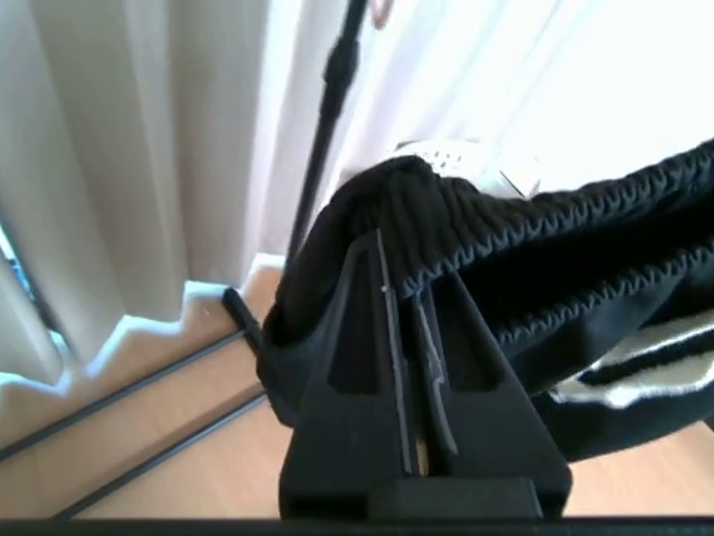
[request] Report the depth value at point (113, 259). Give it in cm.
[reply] roughly 92.2 cm
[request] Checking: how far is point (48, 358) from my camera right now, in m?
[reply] roughly 0.940 m
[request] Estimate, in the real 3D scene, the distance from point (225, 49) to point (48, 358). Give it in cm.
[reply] roughly 68.4 cm
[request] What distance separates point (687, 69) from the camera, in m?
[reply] roughly 1.140 m
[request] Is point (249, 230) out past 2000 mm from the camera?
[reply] no
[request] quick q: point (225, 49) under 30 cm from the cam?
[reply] no
